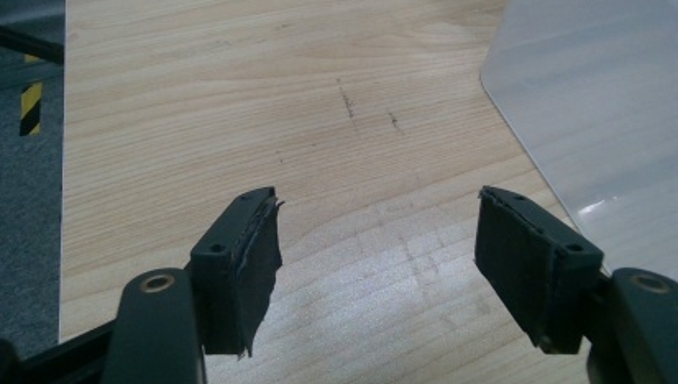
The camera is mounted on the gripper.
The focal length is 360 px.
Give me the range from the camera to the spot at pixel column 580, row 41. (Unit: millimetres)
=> 136 mm
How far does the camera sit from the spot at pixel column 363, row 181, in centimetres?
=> 17.7 cm
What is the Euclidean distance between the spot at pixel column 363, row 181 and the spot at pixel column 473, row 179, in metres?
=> 0.055 m
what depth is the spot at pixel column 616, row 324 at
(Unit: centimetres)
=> 6.0 cm
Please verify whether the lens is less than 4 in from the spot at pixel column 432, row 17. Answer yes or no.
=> no
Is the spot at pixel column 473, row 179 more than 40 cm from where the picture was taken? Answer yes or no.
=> no
